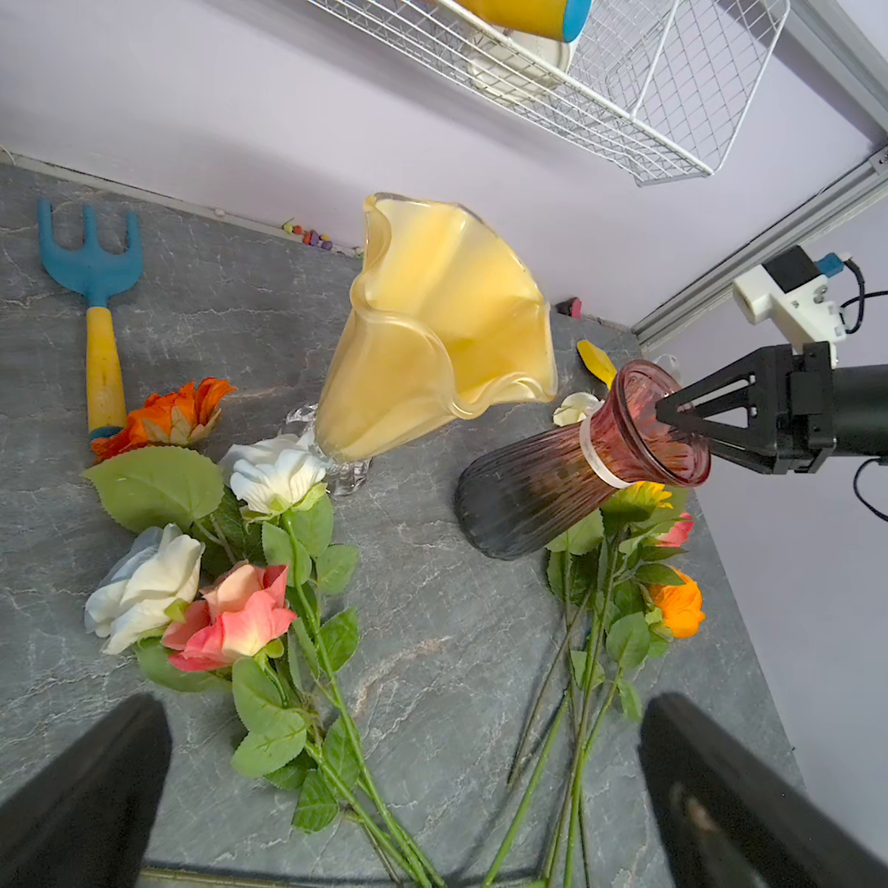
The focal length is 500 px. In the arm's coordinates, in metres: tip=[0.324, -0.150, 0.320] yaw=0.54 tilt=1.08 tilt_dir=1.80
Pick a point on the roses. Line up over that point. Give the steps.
Roses: at (234, 616)
Spot straight below the gripper: (162, 740)
Error right in the picture: about 0.020 m
Error up in the picture: about 0.064 m
Picture right, in the arm's axes = (cos(yaw), sin(yaw)) = (cos(0.54), sin(0.54)) = (0.858, 0.514)
Picture up, in the arm's axes = (-sin(yaw), cos(yaw)) = (-0.514, 0.858)
Move = error right * picture right + error up * picture up = 0.020 * (0.858, 0.514) + 0.064 * (-0.514, 0.858) = (-0.016, 0.065) m
Goal = tip + move = (0.324, -0.150) + (-0.016, 0.065) = (0.308, -0.085) m
Distance to move = sqrt((-0.016)^2 + 0.065^2) = 0.067 m
Lined up to begin with (within 0.02 m)? 0.067 >= 0.02, so no
